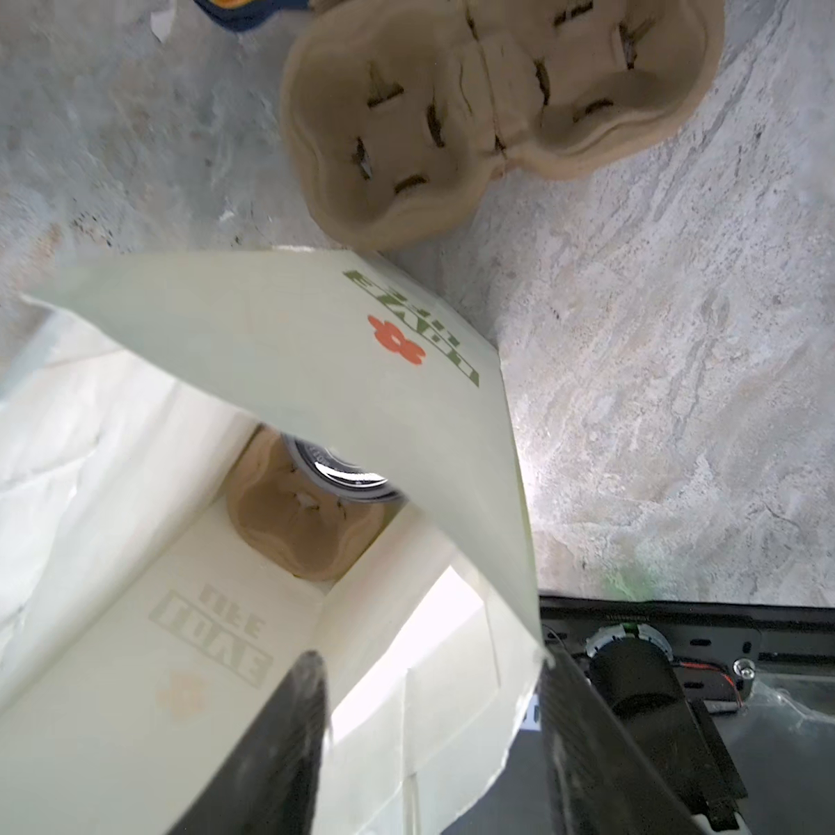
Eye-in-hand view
Which side of the brown cup carrier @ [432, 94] is the paper bag @ [149, 659] on in the image, left or right?
[a] right
[b] left
b
The brown cup carrier is the goal: which vertical direction on screen gets the paper bag @ [149, 659] there?
[a] up
[b] down
a
Would advancing the gripper 6 inches along its pointing direction carry the fingertips beyond the point level with the brown cup carrier?
[a] No
[b] Yes
a
